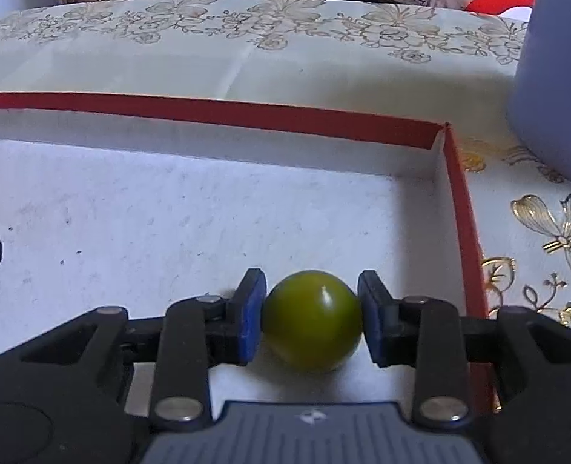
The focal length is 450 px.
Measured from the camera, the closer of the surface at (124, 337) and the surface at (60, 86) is the surface at (124, 337).
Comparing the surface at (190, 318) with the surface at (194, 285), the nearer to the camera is the surface at (190, 318).
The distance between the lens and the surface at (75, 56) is 357 millimetres.
